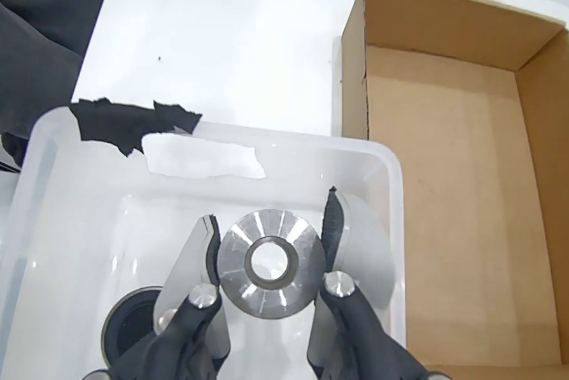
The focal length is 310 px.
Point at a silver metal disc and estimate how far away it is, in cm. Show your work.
Position in the image: (277, 286)
Opposite edges: (271, 209), (271, 319)
Apparent size = 319 - 209 = 110 px
Physical size ~ 3.9 cm
Depth = focal length * physical size / apparent size = 310 * 3.9 / 110 = 11.0 cm
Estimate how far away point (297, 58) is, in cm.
30.4
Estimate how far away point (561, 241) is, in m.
0.262
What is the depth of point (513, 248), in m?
0.271
